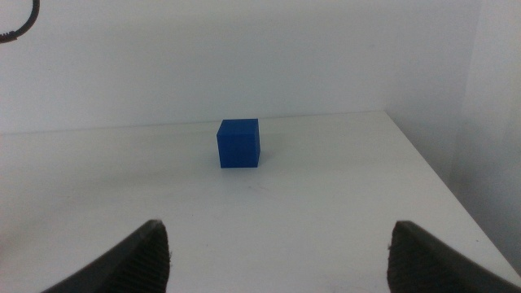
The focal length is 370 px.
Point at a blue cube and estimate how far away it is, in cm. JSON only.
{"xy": [238, 133], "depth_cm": 46.9}
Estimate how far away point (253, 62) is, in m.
0.615
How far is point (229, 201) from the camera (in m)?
0.426
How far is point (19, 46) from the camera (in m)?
0.605
